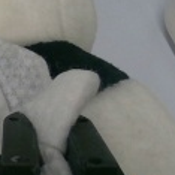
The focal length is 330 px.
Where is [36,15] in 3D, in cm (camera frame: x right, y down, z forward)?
(-2.7, -3.8, 17.3)

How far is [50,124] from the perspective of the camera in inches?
3.99

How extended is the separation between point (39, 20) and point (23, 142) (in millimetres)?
103

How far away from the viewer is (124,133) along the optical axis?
12.4cm

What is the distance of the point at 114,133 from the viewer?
0.404 ft

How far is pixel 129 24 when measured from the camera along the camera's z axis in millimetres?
296

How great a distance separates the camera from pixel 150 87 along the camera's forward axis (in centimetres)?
27.0

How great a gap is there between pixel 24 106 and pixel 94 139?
3.8cm

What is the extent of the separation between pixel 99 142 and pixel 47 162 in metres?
0.015

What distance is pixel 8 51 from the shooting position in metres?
0.143

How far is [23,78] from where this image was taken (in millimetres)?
137

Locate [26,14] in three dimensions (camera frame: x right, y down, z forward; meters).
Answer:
(-0.032, -0.038, 0.170)

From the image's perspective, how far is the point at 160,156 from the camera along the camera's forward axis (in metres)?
0.119

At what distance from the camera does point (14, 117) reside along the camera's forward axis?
4.11 inches

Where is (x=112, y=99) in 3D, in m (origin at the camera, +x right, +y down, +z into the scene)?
(0.010, 0.005, 0.138)

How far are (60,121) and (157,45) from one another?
20.6 centimetres
